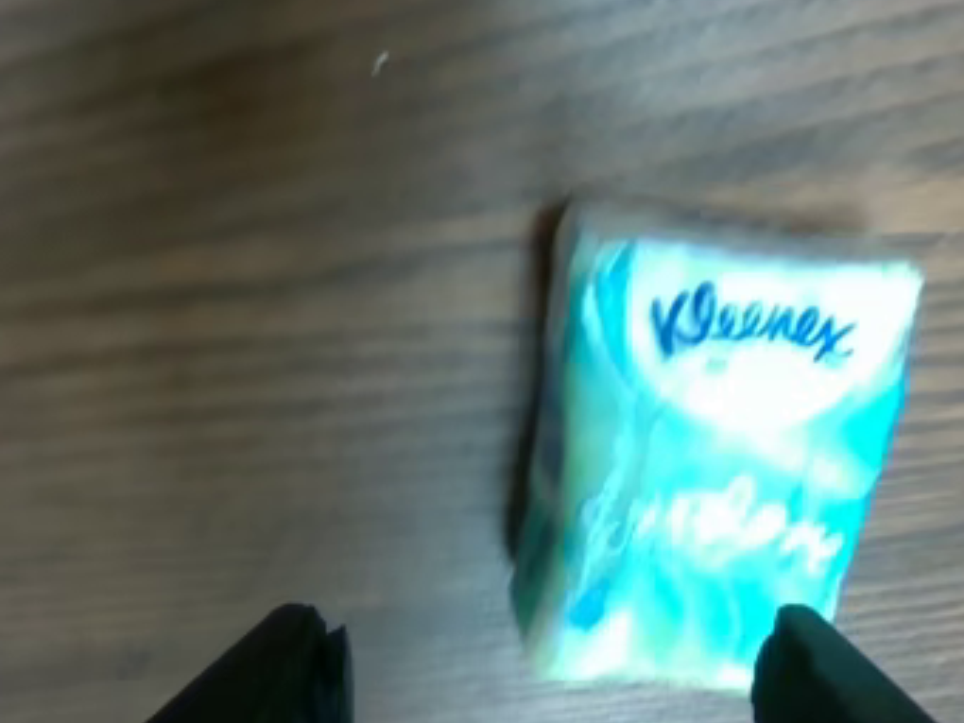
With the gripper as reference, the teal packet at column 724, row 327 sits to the right.
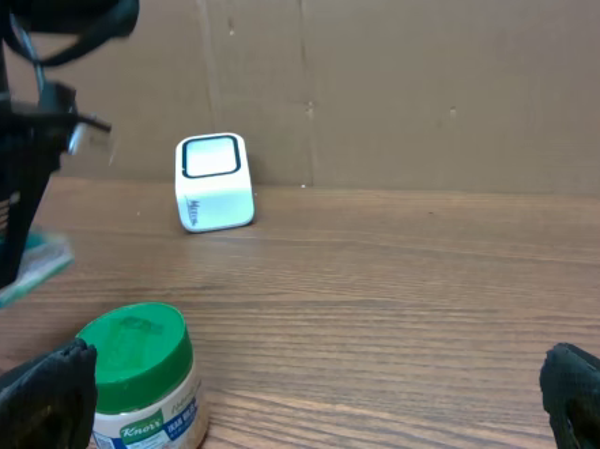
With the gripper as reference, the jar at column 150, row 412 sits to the left.
